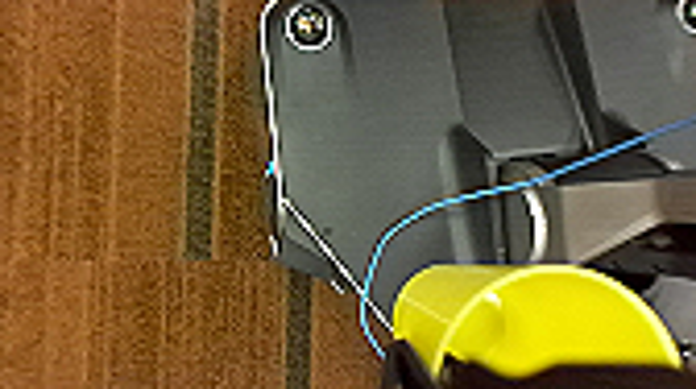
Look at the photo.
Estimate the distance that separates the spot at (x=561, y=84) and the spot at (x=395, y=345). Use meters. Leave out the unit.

0.494

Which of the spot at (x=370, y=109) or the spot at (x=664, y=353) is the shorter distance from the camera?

spot at (x=664, y=353)

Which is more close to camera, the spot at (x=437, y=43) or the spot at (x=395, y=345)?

spot at (x=395, y=345)

